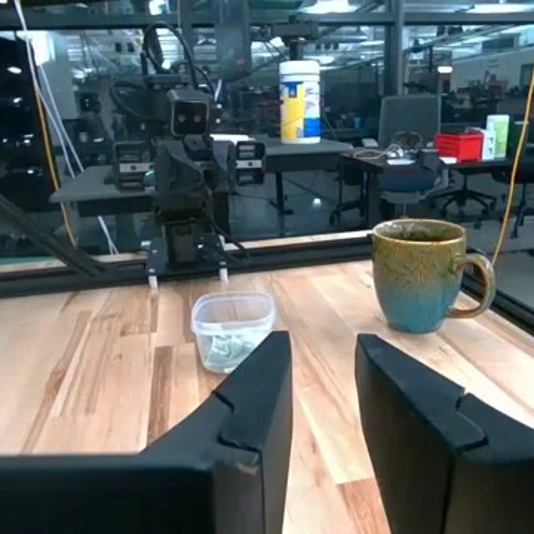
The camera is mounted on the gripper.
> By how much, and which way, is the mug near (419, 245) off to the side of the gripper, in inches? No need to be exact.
5 in right.
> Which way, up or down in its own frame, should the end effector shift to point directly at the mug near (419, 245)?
It's down.
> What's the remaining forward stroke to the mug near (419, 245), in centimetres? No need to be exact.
About 37 cm, forward only.
